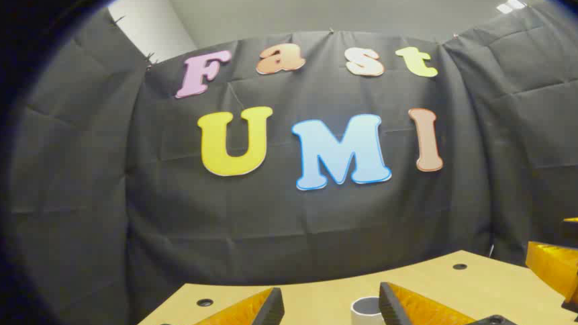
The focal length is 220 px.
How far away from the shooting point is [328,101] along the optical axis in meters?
1.02

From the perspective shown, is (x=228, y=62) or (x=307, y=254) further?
(x=228, y=62)

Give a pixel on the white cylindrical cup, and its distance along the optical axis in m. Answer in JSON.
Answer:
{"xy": [367, 319], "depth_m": 0.275}

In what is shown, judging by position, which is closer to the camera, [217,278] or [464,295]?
[464,295]

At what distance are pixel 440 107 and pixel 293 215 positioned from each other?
1034 mm

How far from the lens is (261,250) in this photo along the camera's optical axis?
35.62 inches

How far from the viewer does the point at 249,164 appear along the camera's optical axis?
0.99 meters

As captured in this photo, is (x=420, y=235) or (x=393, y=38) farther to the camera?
(x=393, y=38)

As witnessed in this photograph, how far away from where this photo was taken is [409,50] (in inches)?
40.78

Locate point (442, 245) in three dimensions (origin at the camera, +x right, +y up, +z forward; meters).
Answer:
(0.778, -0.467, 0.814)

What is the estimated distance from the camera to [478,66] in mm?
782

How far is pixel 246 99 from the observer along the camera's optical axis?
107.1 centimetres

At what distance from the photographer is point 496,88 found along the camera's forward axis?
2.271 feet

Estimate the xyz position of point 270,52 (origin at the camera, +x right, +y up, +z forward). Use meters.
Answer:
(-0.138, 0.744, 1.123)

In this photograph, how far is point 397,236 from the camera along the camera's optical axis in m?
0.86

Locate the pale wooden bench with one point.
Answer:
(503, 282)

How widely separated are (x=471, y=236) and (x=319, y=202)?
903 mm

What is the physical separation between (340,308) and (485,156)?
121.3 centimetres

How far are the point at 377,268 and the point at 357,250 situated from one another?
152 millimetres
